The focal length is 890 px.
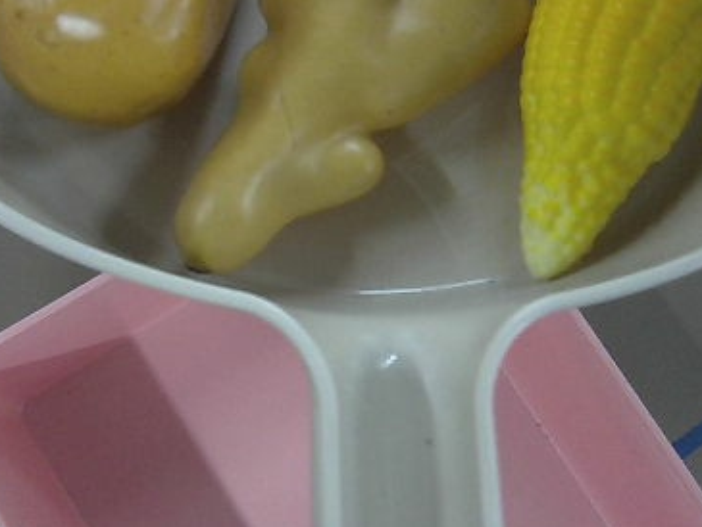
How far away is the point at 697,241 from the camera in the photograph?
0.521 ft

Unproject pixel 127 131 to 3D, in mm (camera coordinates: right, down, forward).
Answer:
(-48, -28, 193)

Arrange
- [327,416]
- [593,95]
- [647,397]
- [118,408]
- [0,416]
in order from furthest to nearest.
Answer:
[647,397] > [118,408] > [0,416] > [593,95] > [327,416]

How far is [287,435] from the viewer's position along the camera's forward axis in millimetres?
449

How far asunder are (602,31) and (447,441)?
87 mm

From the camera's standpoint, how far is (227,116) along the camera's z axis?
0.194m

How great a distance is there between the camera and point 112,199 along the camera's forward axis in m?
0.189

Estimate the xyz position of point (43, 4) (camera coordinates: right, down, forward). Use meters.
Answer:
(-0.059, -0.049, 0.171)

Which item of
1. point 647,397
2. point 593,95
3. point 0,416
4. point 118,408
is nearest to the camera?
point 593,95

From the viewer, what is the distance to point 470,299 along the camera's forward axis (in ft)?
0.533

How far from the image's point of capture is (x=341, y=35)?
17.6 cm

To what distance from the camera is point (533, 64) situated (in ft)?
0.600

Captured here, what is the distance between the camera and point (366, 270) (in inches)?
7.55

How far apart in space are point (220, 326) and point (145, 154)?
26.6 centimetres

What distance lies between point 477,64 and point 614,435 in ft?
0.870

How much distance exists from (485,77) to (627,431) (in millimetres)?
244

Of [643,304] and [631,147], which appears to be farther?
[643,304]

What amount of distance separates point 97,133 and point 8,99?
0.019m

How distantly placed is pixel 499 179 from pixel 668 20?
0.046m

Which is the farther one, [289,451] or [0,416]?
[289,451]

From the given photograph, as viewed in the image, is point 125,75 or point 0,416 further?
point 0,416

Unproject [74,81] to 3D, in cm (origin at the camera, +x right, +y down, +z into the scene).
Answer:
(-5.4, -3.6, 17.5)

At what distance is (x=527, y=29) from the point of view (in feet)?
0.630
